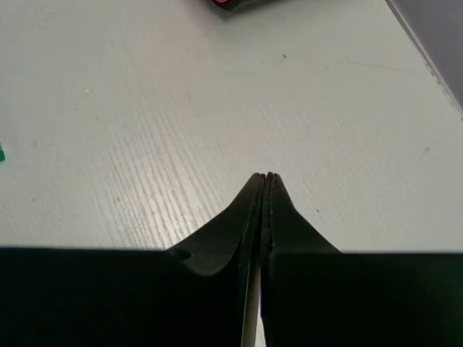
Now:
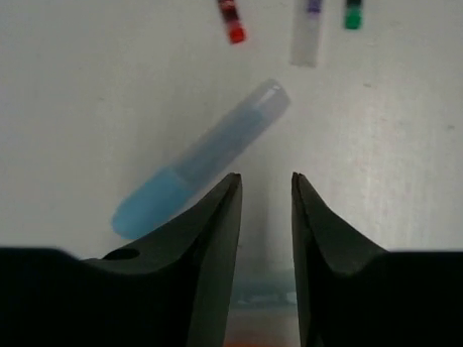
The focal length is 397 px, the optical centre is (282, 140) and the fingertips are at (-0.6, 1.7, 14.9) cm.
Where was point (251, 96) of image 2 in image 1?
out of view
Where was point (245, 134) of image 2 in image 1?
out of view
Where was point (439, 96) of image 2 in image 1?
[98, 180]
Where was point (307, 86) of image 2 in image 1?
out of view
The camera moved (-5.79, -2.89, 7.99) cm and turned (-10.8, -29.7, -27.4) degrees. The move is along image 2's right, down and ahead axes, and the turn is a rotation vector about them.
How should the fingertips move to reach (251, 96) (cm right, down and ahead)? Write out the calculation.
Same point in image 1: out of view, so can't triangulate
Estimated depth ≈ 23.3 cm
Right of the camera = (x − centre x) × depth / focal length = (251 − 282) × 23.3 / 397 = -1.8 cm
Down from the camera = (y − centre y) × depth / focal length = (96 − 140) × 23.3 / 397 = -2.6 cm
From the fingertips = (right, down, depth) − fingertips = (-1.8, -2.6, 23.3) − (-0.6, 1.7, 14.9) = (-1.2, -4.3, 8.4) cm
Between the fingers? no
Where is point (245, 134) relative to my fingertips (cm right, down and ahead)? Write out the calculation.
Same point in image 1: out of view, so can't triangulate
Estimated depth ≈ 23.1 cm
Right of the camera = (x − centre x) × depth / focal length = (245 − 282) × 23.1 / 397 = -2.2 cm
Down from the camera = (y − centre y) × depth / focal length = (134 − 140) × 23.1 / 397 = -0.3 cm
From the fingertips = (right, down, depth) − fingertips = (-2.2, -0.3, 23.1) − (-0.6, 1.7, 14.9) = (-1.6, -2.0, 8.2) cm
Between the fingers? no
